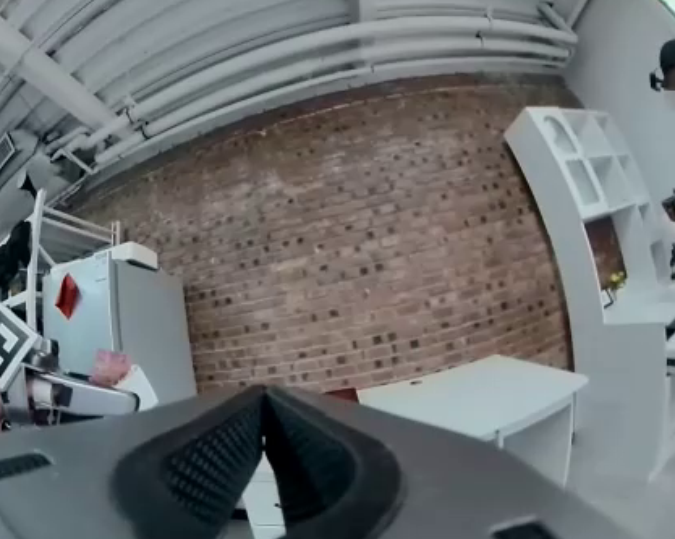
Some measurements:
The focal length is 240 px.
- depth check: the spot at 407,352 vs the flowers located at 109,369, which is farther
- The spot at 407,352.
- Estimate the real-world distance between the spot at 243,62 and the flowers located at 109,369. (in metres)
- 1.547 m.
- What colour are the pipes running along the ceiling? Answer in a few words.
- White or pale grey
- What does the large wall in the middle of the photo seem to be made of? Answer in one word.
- Brick
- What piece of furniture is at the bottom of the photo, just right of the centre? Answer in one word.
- Desk
